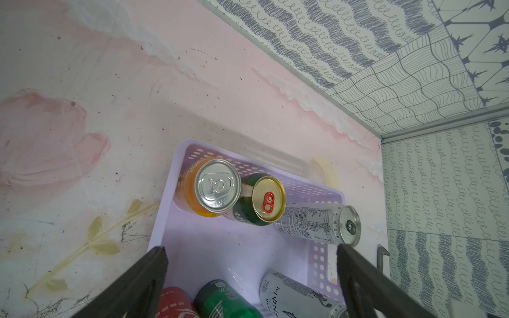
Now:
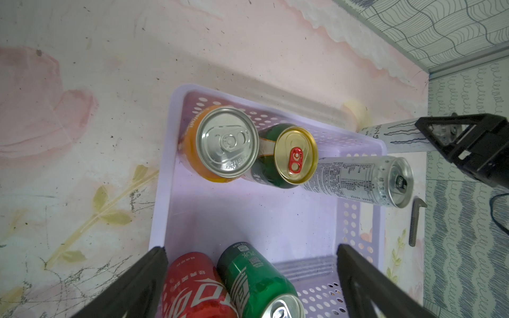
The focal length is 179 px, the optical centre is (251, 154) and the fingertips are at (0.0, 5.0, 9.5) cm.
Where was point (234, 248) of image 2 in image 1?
[211, 285]
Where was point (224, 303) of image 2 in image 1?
out of view
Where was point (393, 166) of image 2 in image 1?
[344, 212]
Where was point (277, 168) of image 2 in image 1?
[254, 207]
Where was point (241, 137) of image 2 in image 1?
[228, 182]
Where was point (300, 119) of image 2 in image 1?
[275, 170]
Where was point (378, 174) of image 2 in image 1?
[332, 218]
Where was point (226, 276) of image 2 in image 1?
[202, 312]
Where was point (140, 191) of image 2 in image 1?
[132, 223]
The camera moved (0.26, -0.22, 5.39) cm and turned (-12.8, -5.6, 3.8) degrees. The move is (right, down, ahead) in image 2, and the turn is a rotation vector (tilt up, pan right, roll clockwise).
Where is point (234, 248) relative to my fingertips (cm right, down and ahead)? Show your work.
Same point in image 1: (211, 285)
Lens distortion: small, but non-square pixels can throw off triangulation
Estimated depth ≈ 24.5 cm
Right of the camera ≈ -2.3 cm
Down from the camera ≈ 12.1 cm
Offset = (right, down, depth) - fingertips = (-2.3, 12.1, 24.5) - (0.0, 5.0, 9.5) = (-2.3, 7.1, 15.0) cm
Between the fingers? no
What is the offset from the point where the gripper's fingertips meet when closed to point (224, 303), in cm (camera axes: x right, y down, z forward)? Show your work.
Same point in image 1: out of view, so can't triangulate
Estimated depth ≈ 15.4 cm
Right of the camera ≈ -2.3 cm
Down from the camera ≈ 12.0 cm
Offset = (right, down, depth) - fingertips = (-2.3, 12.0, 15.4) - (0.0, 5.0, 9.5) = (-2.3, 7.0, 5.9) cm
Between the fingers? no
